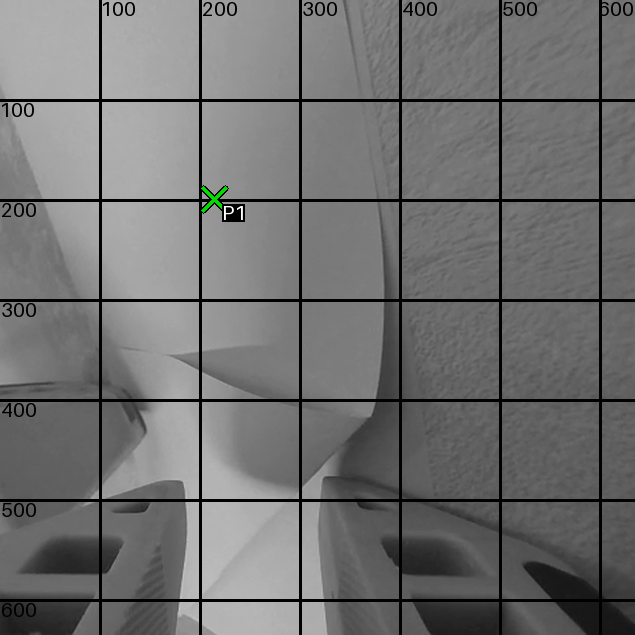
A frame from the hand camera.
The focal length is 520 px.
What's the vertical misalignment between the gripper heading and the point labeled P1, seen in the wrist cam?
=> 5.0 centimetres up
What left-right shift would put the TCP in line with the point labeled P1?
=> 0.7 centimetres to the left
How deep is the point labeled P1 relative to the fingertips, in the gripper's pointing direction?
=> approximately 2.1 centimetres
